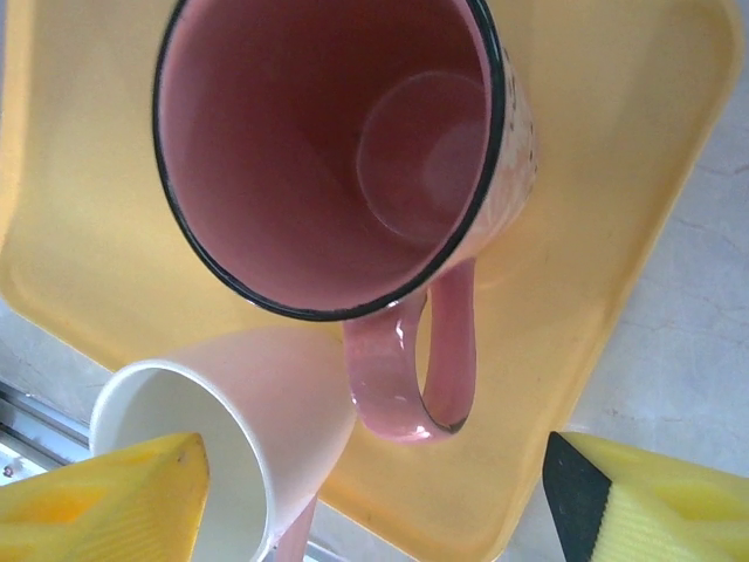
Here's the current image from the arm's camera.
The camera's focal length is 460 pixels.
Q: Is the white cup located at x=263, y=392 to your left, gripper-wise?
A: Yes.
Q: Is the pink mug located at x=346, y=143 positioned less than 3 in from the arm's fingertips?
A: No.
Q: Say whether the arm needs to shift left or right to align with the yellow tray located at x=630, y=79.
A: Right.
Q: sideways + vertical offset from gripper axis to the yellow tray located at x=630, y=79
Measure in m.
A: Right 0.096 m; up 0.065 m.
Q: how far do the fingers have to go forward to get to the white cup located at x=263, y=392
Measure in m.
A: Approximately 0.054 m.
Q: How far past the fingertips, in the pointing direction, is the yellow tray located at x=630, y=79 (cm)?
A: Approximately 12.0 cm.
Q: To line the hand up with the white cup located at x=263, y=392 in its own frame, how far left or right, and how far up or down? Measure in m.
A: Left 0.037 m; down 0.029 m.
